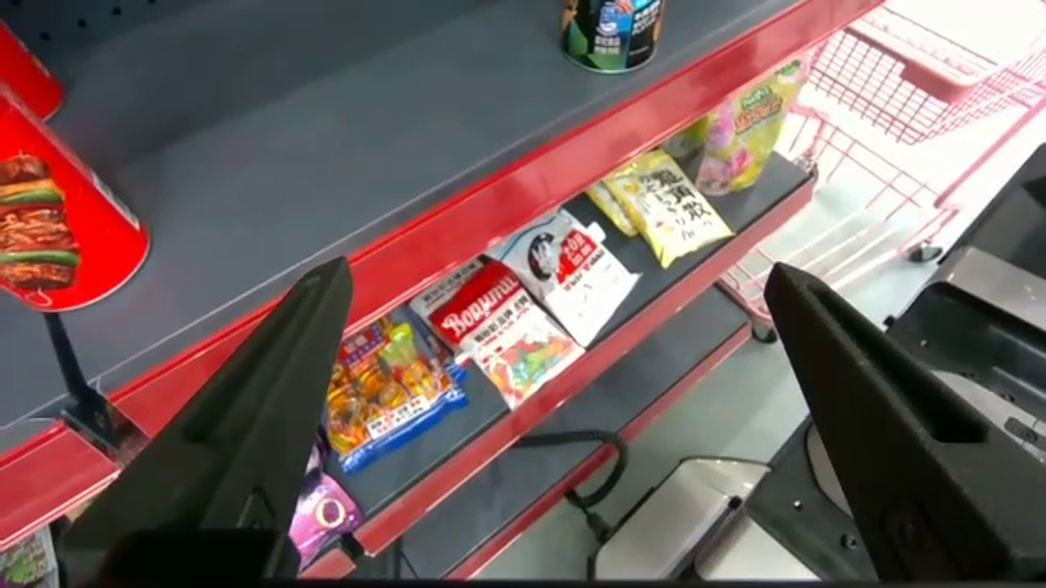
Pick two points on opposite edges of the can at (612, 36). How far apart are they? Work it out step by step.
Real size ≈ 6.2 cm
Endpoints: (563, 36), (657, 36)
Apparent size = 657 − 563 = 94 px
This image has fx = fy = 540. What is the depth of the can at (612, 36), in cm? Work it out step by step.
Distance = focal length × real size ÷ apparent size = 540 × 6.2 ÷ 94 = 35.6 cm
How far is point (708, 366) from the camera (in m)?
1.188
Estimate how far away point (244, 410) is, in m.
0.081
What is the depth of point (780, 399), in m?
1.246
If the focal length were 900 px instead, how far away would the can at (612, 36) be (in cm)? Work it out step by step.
Distance = focal length × real size ÷ apparent size = 900 × 6.2 ÷ 94 = 59.4 cm
